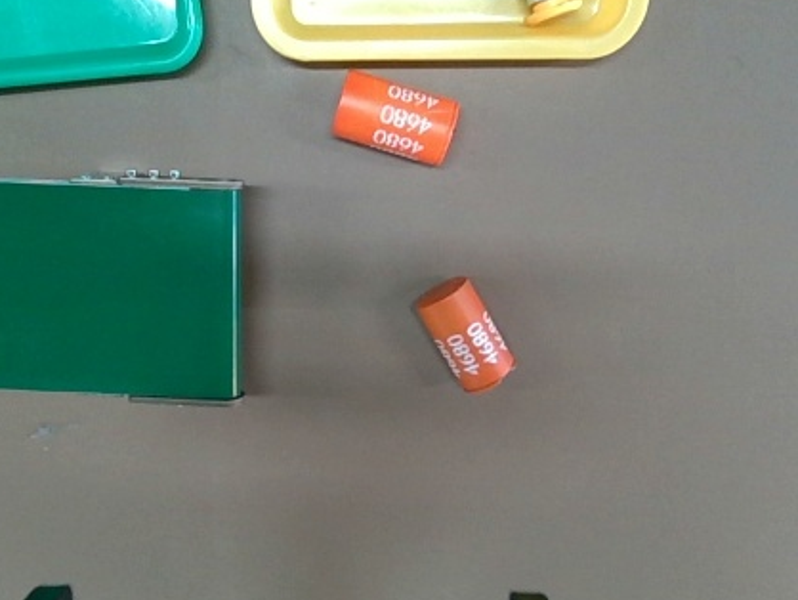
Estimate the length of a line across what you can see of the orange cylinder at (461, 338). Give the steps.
Real span ≈ 4.5 cm
Edges: (439, 351), (492, 321)
Apparent span = √((492 − 439)² + (351 − 321)²) = 61 px
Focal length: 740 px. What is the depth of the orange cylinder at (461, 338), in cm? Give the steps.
Depth = focal length × real span / apparent span = 740 × 4.5 / 61 = 54.6 cm
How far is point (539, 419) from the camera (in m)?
0.61
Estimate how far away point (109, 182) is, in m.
0.49
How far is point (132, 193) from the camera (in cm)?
49.4
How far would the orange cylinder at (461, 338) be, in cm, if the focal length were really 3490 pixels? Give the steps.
Depth = focal length × real span / apparent span = 3490 × 4.5 / 61 = 257.5 cm
